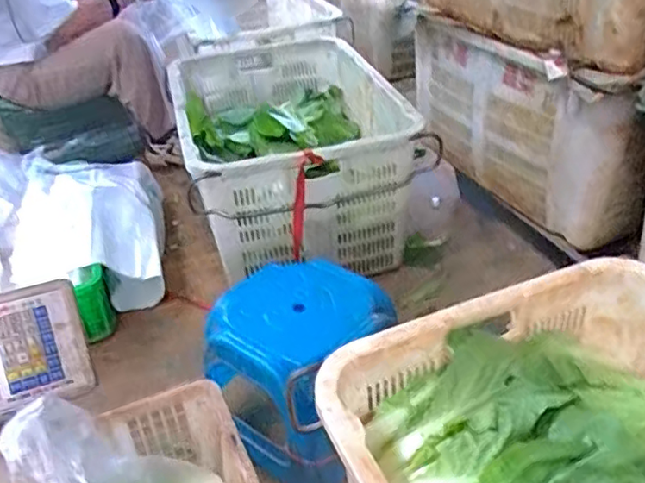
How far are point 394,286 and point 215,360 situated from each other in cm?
50.3

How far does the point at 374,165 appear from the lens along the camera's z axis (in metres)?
1.161

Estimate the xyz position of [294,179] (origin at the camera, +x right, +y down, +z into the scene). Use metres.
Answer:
(-0.053, -0.116, 1.161)

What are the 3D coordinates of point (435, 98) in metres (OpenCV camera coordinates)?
(0.268, -0.337, 1.458)

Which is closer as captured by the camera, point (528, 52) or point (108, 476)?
point (108, 476)

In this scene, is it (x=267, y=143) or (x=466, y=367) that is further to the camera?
(x=267, y=143)

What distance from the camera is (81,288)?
1188 millimetres

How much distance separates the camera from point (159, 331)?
1288mm

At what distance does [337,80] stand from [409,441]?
3.888 feet

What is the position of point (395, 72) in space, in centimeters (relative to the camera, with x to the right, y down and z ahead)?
(26.6, -61.8, 225.2)

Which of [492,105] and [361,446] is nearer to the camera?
[361,446]

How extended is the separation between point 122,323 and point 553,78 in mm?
977

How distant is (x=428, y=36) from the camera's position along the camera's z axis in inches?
53.72

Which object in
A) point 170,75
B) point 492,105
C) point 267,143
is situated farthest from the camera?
point 170,75

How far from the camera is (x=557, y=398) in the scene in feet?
2.236

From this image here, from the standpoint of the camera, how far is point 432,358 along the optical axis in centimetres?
74.8

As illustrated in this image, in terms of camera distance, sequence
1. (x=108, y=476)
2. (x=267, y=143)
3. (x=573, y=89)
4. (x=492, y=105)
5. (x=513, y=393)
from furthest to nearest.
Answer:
(x=267, y=143)
(x=492, y=105)
(x=573, y=89)
(x=513, y=393)
(x=108, y=476)

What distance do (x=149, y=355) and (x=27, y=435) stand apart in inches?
31.08

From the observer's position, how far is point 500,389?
2.353 ft

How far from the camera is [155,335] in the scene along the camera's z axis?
1280 mm

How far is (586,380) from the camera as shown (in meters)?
0.737

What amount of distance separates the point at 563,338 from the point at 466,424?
22.8 centimetres

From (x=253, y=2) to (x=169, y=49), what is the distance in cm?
44.8
